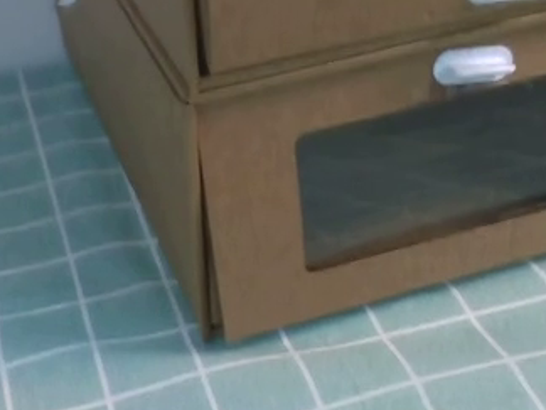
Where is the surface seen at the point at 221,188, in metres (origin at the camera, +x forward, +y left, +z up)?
(0.460, 0.023, 0.008)

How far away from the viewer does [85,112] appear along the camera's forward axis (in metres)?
0.70

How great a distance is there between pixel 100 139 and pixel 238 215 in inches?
9.18

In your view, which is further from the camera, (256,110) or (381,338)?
(381,338)

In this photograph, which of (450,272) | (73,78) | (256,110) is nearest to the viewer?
(256,110)

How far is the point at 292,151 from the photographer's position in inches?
18.28

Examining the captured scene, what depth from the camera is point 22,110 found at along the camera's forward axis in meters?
0.71

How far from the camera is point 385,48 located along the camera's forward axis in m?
0.45

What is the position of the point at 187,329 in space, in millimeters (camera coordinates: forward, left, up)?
(524, 44, -64)

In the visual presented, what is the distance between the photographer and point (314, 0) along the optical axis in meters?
0.43

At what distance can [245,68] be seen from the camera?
0.43m

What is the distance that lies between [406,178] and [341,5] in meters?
0.11

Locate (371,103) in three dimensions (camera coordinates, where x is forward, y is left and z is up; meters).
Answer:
(0.466, -0.044, 0.045)

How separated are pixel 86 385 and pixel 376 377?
5.56 inches

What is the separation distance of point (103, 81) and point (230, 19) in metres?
0.23

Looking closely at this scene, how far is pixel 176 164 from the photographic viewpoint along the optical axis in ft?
1.58

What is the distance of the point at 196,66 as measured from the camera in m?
0.43

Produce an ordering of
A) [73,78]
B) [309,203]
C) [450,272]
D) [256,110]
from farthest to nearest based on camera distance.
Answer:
[73,78], [450,272], [309,203], [256,110]

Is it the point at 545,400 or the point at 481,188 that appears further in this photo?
the point at 481,188

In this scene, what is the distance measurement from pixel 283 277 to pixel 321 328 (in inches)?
1.63

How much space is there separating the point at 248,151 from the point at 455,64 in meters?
0.10

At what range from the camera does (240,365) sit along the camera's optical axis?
19.74 inches
